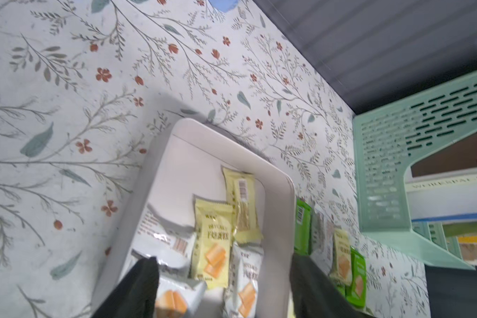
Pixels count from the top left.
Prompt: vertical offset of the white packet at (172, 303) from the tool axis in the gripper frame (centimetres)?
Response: The up/down move of the end effector in its own frame that lines it up with the white packet at (172, 303) is 13.7 cm down.

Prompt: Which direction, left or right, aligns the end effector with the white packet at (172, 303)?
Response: From the hand's current position, the white packet at (172, 303) is to the left.

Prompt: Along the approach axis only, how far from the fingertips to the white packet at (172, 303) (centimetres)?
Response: Projected onto the approach axis, the distance from the fingertips to the white packet at (172, 303) comes to 6.4 cm.

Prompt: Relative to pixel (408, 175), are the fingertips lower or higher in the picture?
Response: In the picture, the fingertips appear lower than pixel (408, 175).

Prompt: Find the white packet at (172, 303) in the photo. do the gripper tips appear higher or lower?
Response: The gripper tips are higher in the photo.

